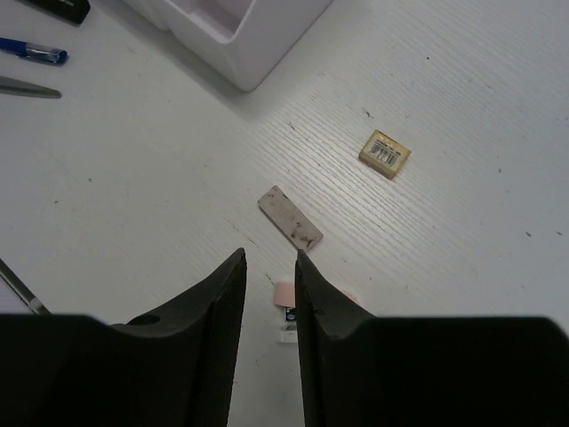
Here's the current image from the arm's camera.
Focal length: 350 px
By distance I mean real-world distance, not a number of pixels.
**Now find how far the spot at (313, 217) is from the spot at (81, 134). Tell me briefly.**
It's about 21.4 centimetres.

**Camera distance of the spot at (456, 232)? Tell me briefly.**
About 26.1 centimetres.

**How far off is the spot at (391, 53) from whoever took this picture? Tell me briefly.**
Somewhere near 28.3 centimetres.

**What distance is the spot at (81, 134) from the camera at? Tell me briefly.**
Approximately 30.0 centimetres.

